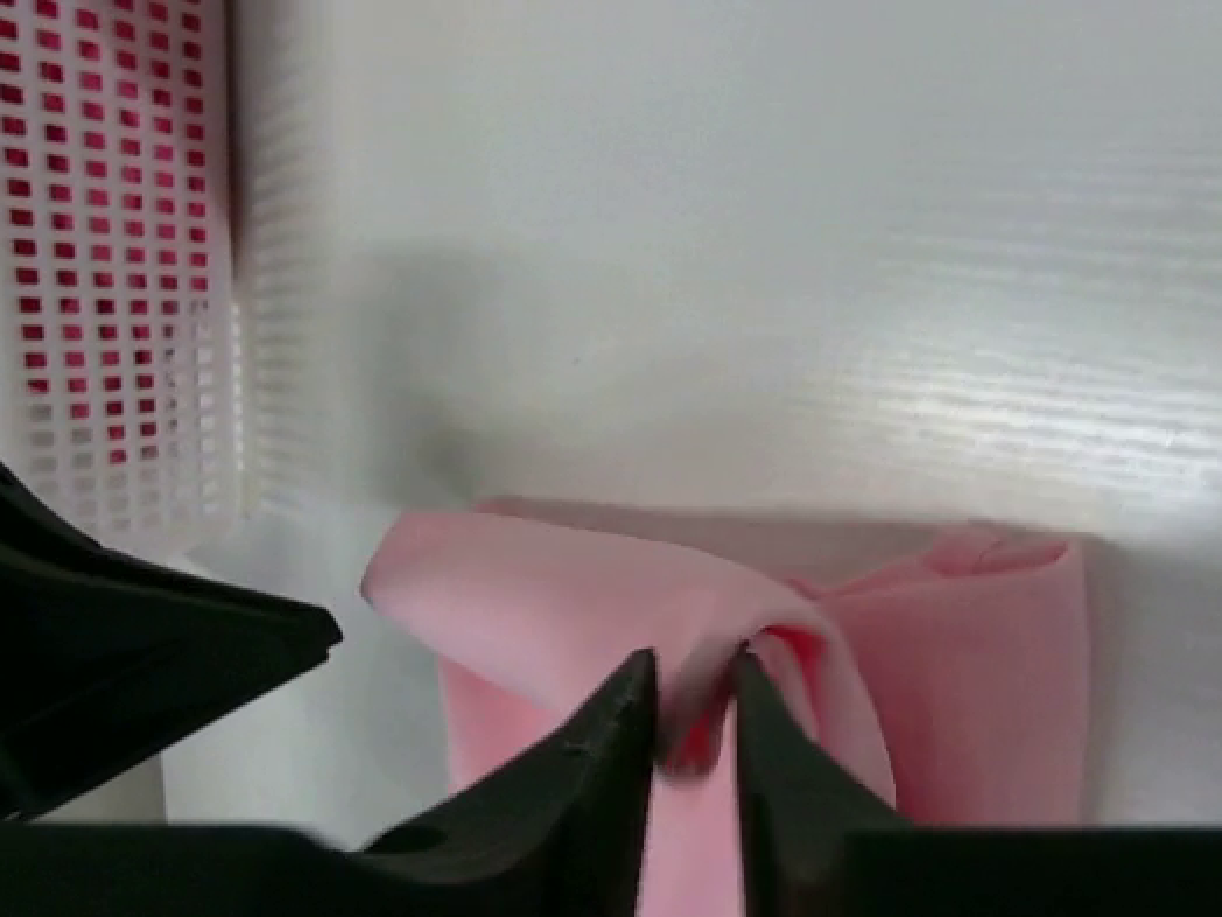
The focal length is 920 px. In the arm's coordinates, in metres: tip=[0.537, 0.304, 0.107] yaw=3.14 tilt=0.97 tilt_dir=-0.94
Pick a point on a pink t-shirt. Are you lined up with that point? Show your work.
Pink t-shirt: at (966, 654)
Where the gripper would land if lowered vertically: (698, 669)
Gap right in the picture ≈ 0.017 m
Gap up in the picture ≈ -0.007 m
Picture right, in the arm's axes = (cos(yaw), sin(yaw)) = (cos(3.14), sin(3.14)) = (-1.000, 0.002)
Picture up, in the arm's axes = (-sin(yaw), cos(yaw)) = (-0.002, -1.000)
Move = gap right × picture right + gap up × picture up = 0.017 × (-1.000, 0.002) + (-0.007) × (-0.002, -1.000) = (-0.017, 0.007) m
Goal = tip + move = (0.537, 0.304) + (-0.017, 0.007) = (0.520, 0.311) m
Length of the move = √((-0.017)² + 0.007²) = 0.018 m
Lined up (within 0.02 m)? 0.018 < 0.02, so yes
